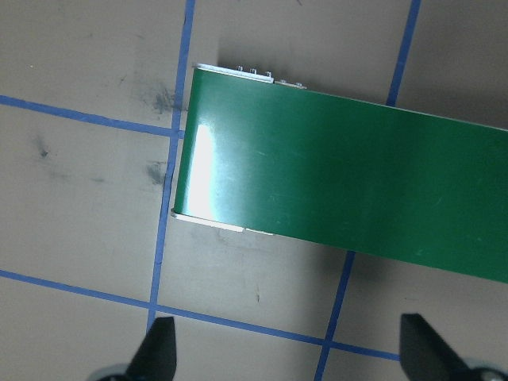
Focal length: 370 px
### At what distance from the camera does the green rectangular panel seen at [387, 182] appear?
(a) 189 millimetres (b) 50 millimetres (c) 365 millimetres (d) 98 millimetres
c

